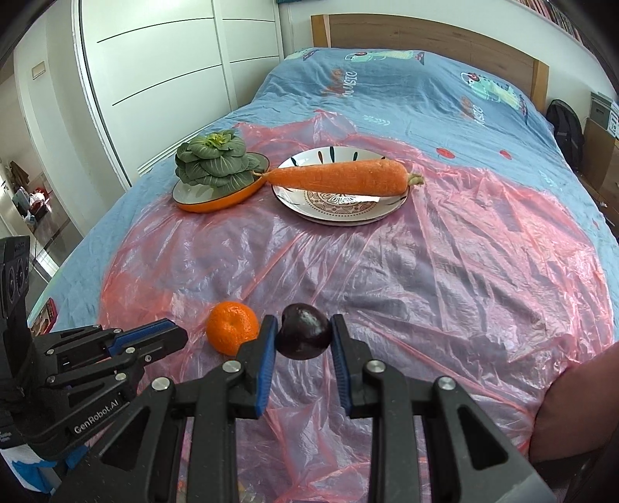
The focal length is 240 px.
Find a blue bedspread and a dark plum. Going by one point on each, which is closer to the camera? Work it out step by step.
Blue bedspread: pixel (406, 89), depth: about 64.8 cm
Dark plum: pixel (304, 333), depth: about 10.8 cm
Depths: 10.8 < 64.8
Answer: dark plum
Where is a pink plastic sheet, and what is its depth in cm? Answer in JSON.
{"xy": [445, 271], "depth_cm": 20.1}
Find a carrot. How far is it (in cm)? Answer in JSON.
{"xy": [341, 176], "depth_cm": 28.0}
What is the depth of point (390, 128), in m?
0.47
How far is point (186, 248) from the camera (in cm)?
26.2
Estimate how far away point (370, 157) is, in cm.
35.7
